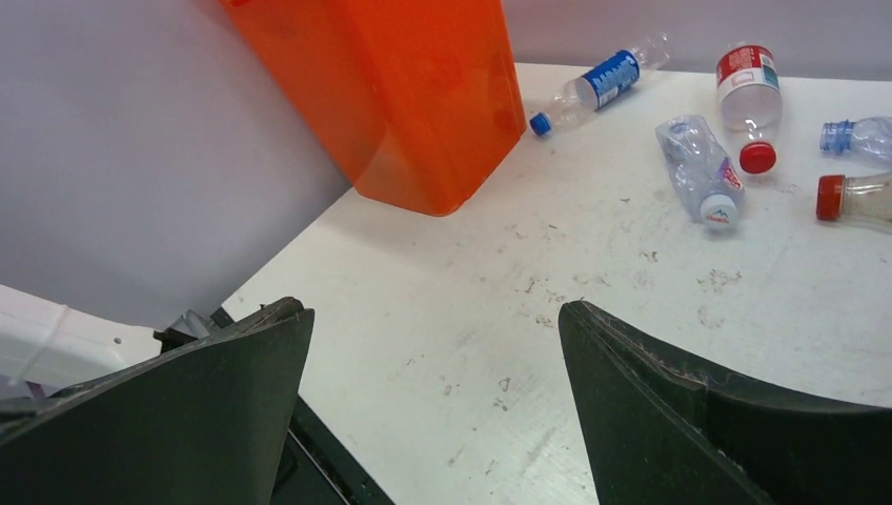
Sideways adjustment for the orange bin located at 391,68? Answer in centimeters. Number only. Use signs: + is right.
-5.1
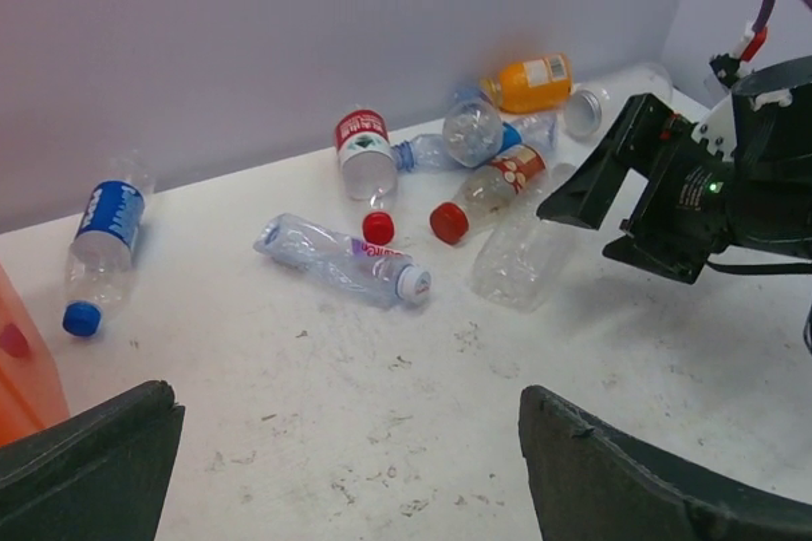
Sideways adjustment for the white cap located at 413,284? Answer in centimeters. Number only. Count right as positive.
4.5
